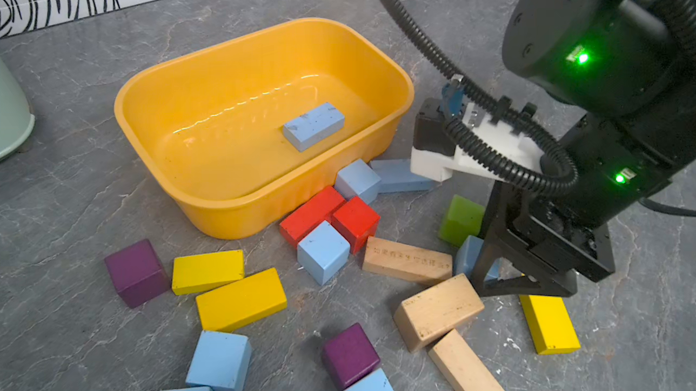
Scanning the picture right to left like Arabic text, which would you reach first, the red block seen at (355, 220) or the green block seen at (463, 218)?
The green block
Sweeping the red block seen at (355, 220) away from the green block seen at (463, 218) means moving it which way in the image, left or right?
Left
